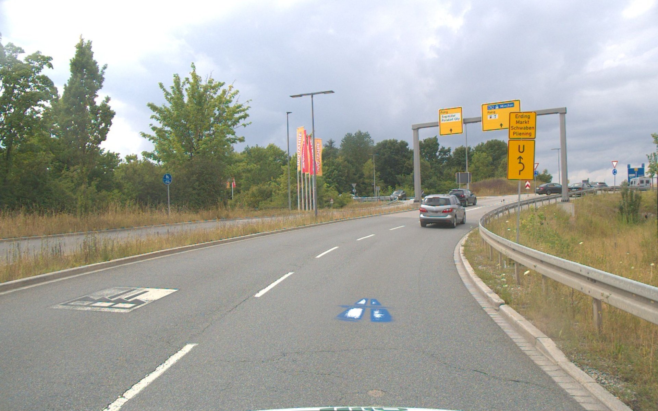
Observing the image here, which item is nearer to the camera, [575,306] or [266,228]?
[575,306]

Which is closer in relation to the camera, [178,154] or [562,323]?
[562,323]

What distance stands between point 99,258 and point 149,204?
22885 mm

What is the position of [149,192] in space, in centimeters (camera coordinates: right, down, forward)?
(-1120, -57, 3354)

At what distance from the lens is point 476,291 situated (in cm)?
967

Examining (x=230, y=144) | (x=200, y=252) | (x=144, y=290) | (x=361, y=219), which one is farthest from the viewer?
(x=230, y=144)

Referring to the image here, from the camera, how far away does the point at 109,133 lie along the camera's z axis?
24702 millimetres

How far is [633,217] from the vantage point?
4420 centimetres

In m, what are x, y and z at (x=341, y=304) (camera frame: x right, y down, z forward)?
(0.11, 1.46, 8.22)

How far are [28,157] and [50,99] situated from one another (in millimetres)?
4708

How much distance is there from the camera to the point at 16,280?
370 inches

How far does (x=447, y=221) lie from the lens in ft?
87.5

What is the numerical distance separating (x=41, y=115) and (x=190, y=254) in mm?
17838

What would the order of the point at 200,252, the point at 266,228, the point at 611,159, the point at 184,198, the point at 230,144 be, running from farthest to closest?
1. the point at 611,159
2. the point at 230,144
3. the point at 184,198
4. the point at 266,228
5. the point at 200,252

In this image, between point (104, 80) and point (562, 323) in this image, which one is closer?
point (562, 323)

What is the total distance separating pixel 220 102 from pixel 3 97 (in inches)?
606

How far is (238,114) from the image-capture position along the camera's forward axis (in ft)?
133

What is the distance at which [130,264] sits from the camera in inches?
477

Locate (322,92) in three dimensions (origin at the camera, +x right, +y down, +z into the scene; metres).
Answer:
(-0.66, -5.76, 30.47)

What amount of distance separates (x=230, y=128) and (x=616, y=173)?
39.3 m

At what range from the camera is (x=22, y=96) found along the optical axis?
25.4m

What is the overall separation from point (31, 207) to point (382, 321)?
2561 cm

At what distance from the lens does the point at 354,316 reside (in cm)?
741
